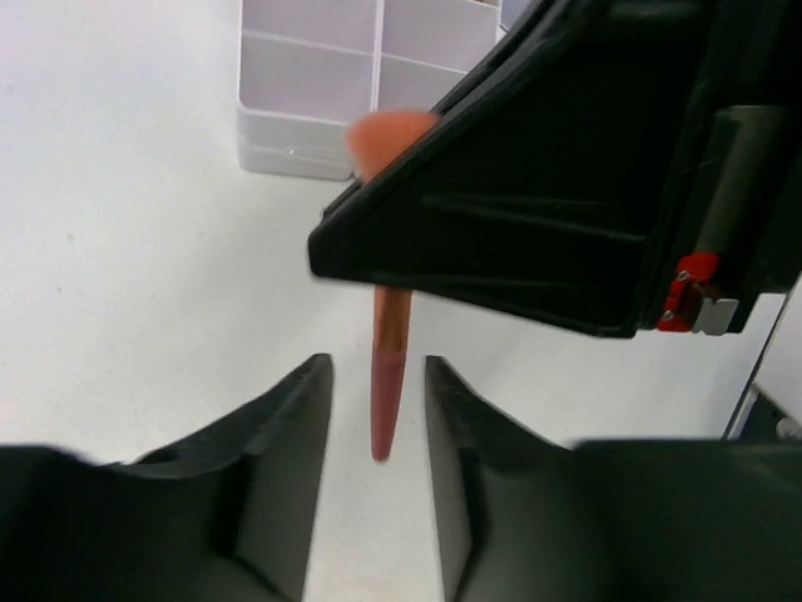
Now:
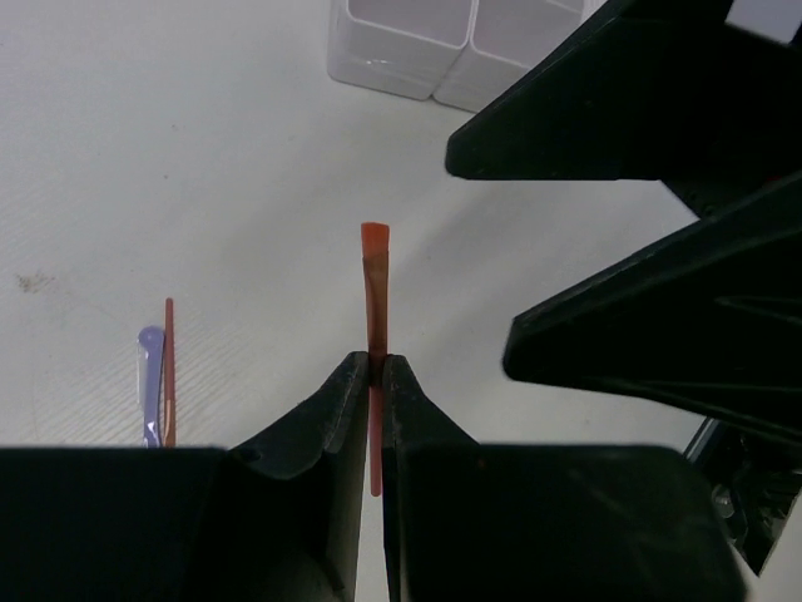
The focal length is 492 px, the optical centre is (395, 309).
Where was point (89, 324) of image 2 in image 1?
out of view
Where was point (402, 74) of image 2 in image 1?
[314, 158]
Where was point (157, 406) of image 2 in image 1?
hidden
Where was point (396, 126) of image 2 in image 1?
[316, 209]
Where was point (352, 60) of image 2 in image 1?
[258, 150]
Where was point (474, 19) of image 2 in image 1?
[377, 97]
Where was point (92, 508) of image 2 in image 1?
on the gripper
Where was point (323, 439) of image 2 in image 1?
on the gripper
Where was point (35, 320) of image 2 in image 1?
out of view
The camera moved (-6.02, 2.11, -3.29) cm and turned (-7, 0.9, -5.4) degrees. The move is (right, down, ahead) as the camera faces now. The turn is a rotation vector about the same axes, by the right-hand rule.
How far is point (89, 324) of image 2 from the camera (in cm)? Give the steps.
Match in image 1: out of view, so can't triangulate
Depth by eye ≈ 30.6 cm
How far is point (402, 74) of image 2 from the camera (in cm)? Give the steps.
Match in image 1: (314, 158)
Lens distortion: small
With the camera's turn undone = (314, 158) rotated by (7, -0.9, 5.4) degrees = (320, 81)
Parallax in x = 320 - 402 = -82 px
Pixels from centre = 320 - 395 = -75 px
Depth = (focal length × move right - pixels from centre × move ahead) / parallax = (492 × (-6.02) - (-75) × (-3.29)) / (-82) = (-2961.84 - 246.75) / (-82) = -3208.59 / (-82) = 39.1 cm
